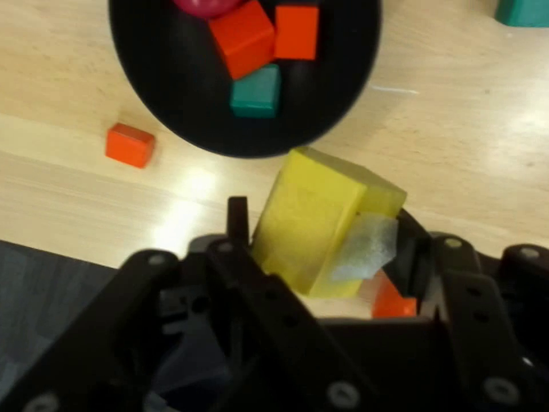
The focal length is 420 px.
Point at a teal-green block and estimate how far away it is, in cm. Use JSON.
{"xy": [256, 92], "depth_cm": 31.1}
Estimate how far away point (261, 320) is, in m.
0.086
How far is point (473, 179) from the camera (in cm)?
35.4
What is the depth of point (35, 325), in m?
2.097
